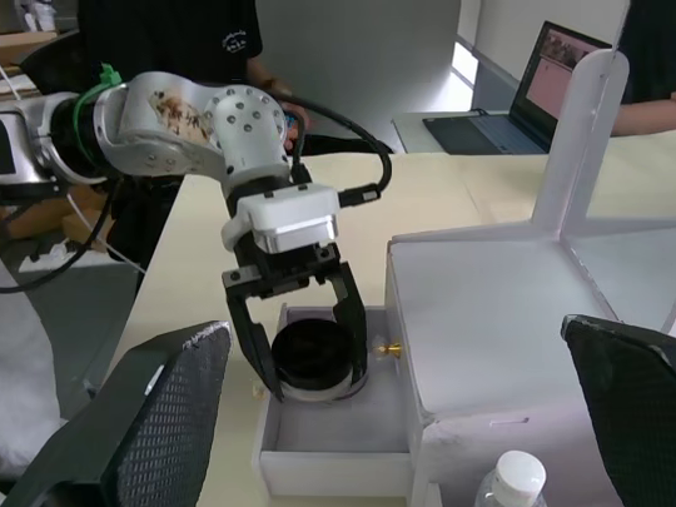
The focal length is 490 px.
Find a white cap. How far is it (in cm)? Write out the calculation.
Pixel: (520, 481)
Opposite edges: (496, 475), (542, 487)
Span in the image = sqrt((542 - 496)^2 + (487 - 475)^2) = 48 px
Real span: about 2.2 cm
Depth = focal length * real span / span in the image = 490 * 2.2 / 48 = 22.5 cm
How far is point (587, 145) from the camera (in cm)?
32.5
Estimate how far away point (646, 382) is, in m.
0.075
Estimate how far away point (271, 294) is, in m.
0.321
